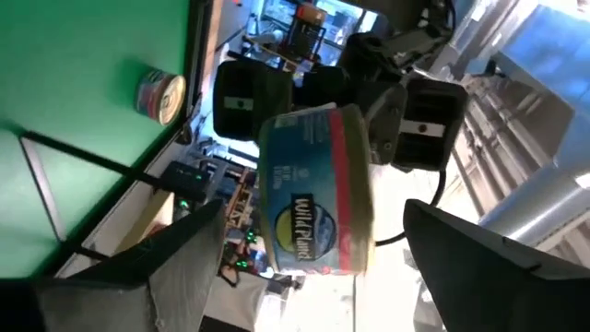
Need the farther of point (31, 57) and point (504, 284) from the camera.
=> Point (31, 57).
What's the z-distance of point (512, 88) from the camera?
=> Roughly 302.8 centimeters.
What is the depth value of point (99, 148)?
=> Roughly 40.6 centimeters.
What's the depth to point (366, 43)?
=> Roughly 33.5 centimeters.
